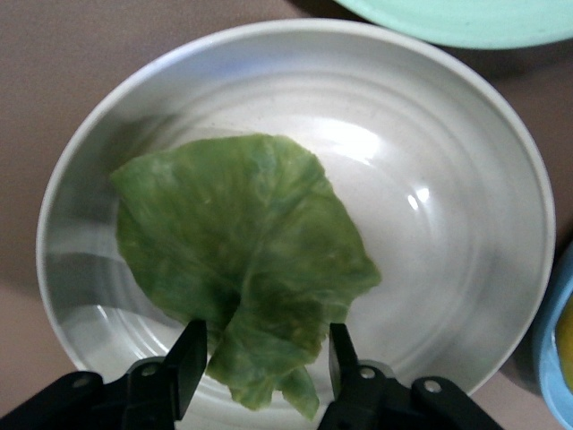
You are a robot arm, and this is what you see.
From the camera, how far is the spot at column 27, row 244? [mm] Roughly 145 millimeters.
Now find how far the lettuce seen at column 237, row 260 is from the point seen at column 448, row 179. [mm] I get 91 millimeters.
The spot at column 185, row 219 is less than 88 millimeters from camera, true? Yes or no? No
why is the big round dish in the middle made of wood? it isn't wood, it looks like shiny metal.
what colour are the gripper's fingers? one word black
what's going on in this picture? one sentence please a black two-fingered gripper is reaching over a shiny metal bowl that holds a green leaf, with parts of other dishes at the right side of the view.
